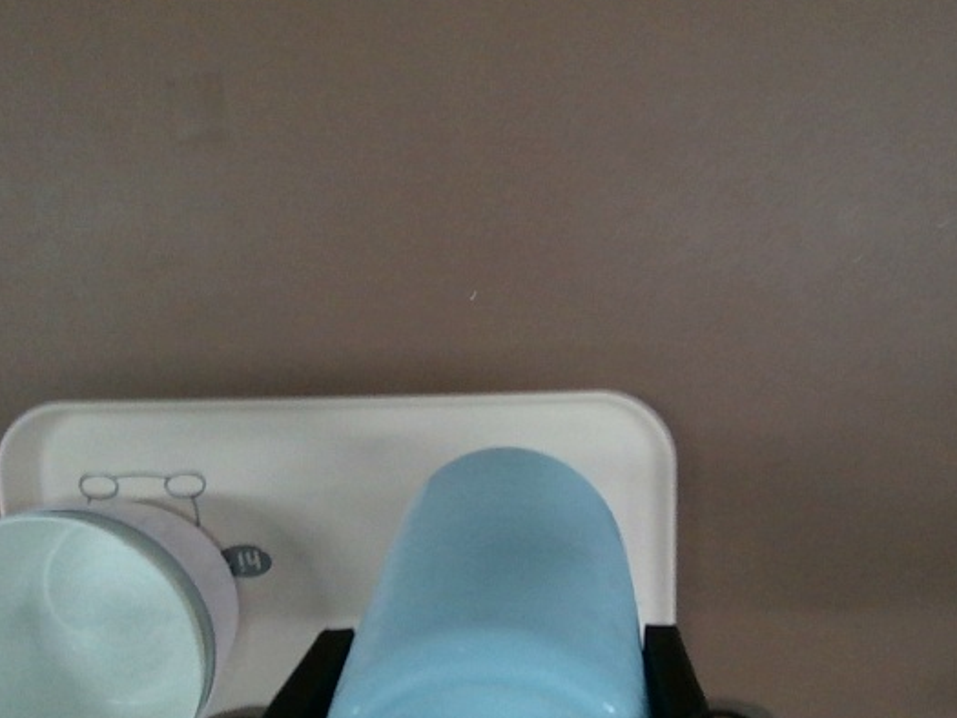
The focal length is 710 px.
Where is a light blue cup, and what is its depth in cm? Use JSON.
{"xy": [489, 698], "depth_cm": 10.9}
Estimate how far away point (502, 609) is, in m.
0.121
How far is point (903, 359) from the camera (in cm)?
31.7
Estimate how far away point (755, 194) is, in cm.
30.7
